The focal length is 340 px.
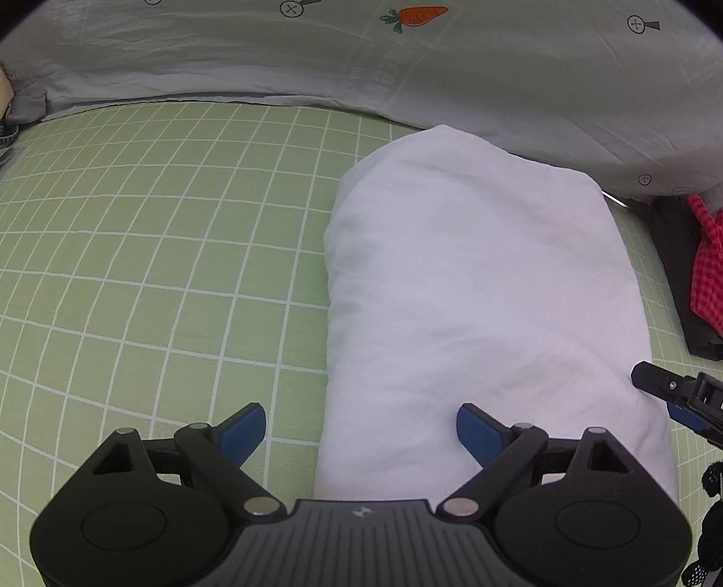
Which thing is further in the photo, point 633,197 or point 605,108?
point 633,197

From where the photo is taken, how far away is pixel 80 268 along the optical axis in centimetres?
19.6

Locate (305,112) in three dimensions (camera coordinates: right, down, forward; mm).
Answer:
(-67, -253, 338)

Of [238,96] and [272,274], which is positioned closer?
[272,274]

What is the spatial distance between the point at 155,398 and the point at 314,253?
0.151m

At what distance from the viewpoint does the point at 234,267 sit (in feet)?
0.739

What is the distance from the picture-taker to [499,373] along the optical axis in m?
0.152

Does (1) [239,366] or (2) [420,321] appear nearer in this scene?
(2) [420,321]

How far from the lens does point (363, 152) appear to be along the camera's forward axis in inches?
12.51

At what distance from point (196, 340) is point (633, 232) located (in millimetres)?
632

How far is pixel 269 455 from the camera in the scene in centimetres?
17.4

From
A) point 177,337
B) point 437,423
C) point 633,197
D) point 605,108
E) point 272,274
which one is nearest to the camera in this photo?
point 437,423

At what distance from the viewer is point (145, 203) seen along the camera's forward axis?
0.771 feet

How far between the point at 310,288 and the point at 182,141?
0.234 metres

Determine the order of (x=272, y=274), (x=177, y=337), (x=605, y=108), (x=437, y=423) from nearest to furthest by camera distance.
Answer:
1. (x=437, y=423)
2. (x=177, y=337)
3. (x=272, y=274)
4. (x=605, y=108)

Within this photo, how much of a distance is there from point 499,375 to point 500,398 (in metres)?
0.012

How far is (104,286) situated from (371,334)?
0.667ft

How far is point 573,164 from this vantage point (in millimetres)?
376

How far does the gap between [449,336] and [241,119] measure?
1.103ft

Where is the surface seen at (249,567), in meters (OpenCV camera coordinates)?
(-0.018, 0.039, 0.042)

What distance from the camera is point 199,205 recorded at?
244 millimetres

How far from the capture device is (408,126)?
36.7 centimetres

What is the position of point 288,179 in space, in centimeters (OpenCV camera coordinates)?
(-6.6, -13.1, 27.7)
